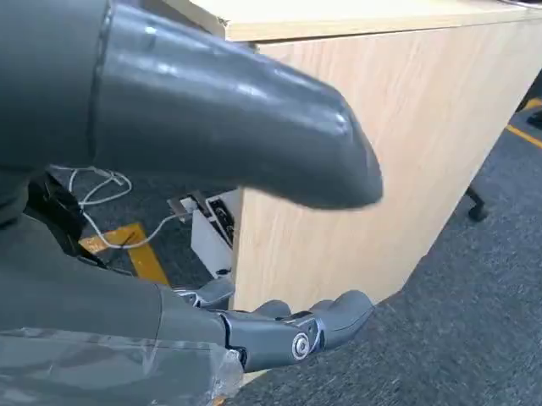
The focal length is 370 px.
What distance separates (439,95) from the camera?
50.8cm

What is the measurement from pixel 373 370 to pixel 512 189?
113.7 cm

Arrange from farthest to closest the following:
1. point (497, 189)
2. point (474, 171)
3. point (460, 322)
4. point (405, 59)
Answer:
point (497, 189) > point (460, 322) > point (474, 171) > point (405, 59)

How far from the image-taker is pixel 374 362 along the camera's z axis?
889 mm

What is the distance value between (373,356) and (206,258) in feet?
1.674

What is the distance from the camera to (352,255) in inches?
27.40

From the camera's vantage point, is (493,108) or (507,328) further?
(507,328)

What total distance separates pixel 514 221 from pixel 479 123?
0.970 meters

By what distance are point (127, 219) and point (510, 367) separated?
3.764 feet

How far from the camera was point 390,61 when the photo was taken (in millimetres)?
406

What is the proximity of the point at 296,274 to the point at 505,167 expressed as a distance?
4.992ft

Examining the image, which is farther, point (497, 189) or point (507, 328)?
point (497, 189)

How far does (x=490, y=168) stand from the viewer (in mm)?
1645

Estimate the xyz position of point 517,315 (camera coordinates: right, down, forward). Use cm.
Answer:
(72.9, 33.1, 106.2)

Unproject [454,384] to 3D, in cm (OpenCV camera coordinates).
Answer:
(44.6, 44.2, 87.7)

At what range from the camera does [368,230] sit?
667 mm

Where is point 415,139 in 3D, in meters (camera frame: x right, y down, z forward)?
(0.218, -0.095, 0.550)

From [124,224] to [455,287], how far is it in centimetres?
102.3

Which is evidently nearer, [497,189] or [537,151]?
[497,189]

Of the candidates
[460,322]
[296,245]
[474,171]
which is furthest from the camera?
[460,322]

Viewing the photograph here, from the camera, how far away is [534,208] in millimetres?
1473

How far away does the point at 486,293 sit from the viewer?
1104mm

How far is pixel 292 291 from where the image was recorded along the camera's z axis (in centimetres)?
64.9
